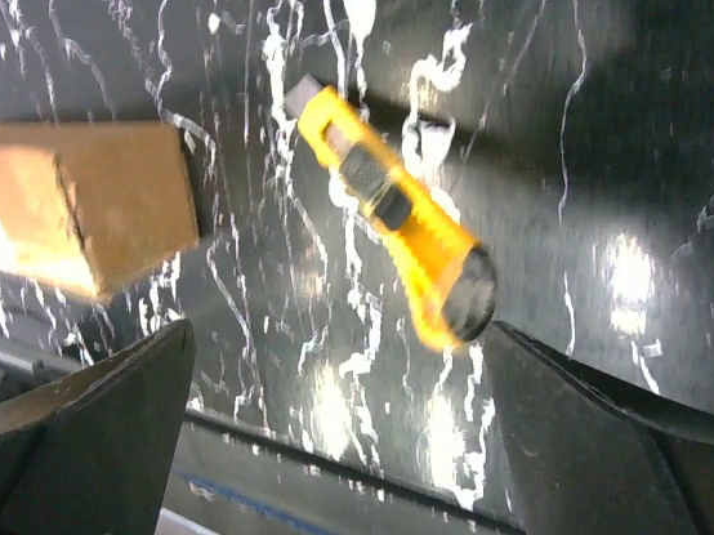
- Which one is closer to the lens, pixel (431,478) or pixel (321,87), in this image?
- Pixel (321,87)
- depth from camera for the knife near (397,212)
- 18.0 centimetres
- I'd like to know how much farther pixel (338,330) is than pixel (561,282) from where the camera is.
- 7.0 centimetres
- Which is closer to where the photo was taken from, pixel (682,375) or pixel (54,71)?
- Pixel (682,375)
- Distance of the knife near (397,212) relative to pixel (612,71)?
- 8.7 centimetres
